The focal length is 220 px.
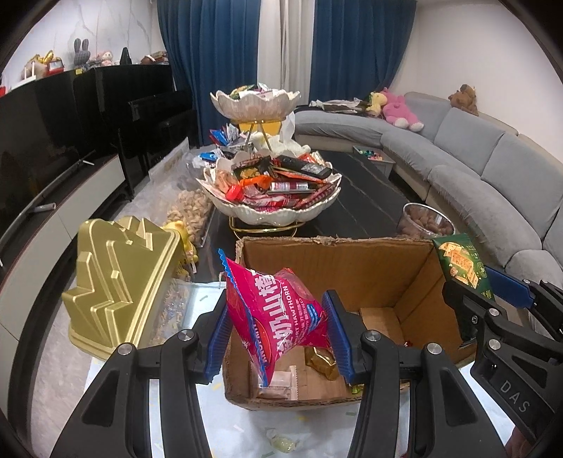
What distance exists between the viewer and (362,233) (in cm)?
45.8

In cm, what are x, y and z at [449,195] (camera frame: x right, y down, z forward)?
(85.4, -22.2, 82.4)

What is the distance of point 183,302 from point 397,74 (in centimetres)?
301.8

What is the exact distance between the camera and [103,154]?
3.628 feet

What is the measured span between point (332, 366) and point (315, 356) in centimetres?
2.5

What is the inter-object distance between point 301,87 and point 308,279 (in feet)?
8.01

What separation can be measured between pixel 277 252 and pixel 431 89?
2.75 m

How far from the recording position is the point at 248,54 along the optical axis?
5.273 ft

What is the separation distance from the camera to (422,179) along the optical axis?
3.551 feet

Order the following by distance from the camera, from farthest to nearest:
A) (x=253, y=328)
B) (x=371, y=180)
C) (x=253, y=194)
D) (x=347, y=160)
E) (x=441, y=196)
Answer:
(x=441, y=196) → (x=347, y=160) → (x=371, y=180) → (x=253, y=194) → (x=253, y=328)

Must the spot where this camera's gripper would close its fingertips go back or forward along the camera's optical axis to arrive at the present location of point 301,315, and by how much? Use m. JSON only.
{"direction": "back", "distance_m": 0.050}

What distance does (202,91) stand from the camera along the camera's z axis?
5.995ft

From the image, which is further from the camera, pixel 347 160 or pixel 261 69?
pixel 261 69

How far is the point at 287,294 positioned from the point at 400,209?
0.59m

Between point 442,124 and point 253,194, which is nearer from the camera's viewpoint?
point 253,194

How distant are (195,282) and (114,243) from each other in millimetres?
182

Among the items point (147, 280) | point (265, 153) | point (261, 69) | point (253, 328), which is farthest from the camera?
point (261, 69)

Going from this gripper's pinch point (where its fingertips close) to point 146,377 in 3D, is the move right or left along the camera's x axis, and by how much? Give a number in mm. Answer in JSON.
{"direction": "left", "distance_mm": 49}

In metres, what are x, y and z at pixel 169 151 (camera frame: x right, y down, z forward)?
(-0.944, -0.762, 1.594)

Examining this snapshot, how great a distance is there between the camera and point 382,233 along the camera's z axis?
0.46 meters

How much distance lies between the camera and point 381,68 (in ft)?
5.56

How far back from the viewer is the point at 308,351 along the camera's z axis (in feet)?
0.81

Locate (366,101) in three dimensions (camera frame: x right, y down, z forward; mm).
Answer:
(976, -1547, 1927)

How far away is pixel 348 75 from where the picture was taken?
1.83 meters

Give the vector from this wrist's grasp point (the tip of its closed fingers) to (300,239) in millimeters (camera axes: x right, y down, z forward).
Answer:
(21, -35, 76)

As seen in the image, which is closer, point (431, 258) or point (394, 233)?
point (431, 258)

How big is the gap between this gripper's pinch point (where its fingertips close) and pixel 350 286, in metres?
0.15
